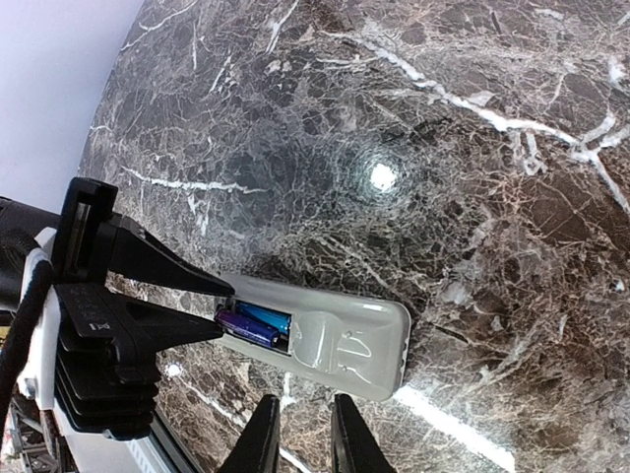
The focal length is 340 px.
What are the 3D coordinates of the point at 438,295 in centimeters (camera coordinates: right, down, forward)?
(6.3, 2.7, 14.9)

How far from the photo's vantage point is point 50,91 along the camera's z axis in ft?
1.55

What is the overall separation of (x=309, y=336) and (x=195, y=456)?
199 mm

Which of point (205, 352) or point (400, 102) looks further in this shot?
point (205, 352)

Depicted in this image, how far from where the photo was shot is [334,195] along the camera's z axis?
190mm

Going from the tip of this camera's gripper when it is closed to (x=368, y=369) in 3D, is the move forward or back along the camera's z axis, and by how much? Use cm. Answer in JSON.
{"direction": "forward", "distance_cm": 5.0}

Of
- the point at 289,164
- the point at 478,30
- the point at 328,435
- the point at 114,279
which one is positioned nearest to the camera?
the point at 328,435

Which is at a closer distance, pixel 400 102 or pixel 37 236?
pixel 37 236

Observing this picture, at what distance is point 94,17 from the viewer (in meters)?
0.46

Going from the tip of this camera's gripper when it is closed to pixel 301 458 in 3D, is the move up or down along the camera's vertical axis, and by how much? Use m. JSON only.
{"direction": "down", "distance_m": 0.087}

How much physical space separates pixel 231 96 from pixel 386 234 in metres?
0.18

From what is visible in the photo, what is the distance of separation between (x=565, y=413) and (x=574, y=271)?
63 millimetres

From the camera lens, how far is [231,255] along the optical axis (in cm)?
23.8

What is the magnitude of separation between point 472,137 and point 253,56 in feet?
0.63

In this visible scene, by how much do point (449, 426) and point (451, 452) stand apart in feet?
0.05

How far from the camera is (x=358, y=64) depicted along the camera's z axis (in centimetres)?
18.8

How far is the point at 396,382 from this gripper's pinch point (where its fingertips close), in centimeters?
6.8

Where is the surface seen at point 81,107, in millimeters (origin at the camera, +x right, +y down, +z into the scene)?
(-438, -253, 526)

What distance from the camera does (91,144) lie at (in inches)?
20.37

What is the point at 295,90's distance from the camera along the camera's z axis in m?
0.22

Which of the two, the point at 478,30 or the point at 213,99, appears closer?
the point at 478,30

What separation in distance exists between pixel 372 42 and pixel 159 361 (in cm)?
32.1

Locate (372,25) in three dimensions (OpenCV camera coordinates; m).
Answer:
(0.043, -0.136, 0.184)

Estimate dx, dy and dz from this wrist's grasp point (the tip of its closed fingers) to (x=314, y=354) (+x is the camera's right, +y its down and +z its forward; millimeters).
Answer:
(4, 6, 67)

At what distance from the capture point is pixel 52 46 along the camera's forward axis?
1.430 ft

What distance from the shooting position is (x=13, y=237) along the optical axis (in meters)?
0.11

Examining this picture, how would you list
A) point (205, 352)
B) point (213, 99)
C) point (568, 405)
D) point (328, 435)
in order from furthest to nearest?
1. point (213, 99)
2. point (205, 352)
3. point (568, 405)
4. point (328, 435)
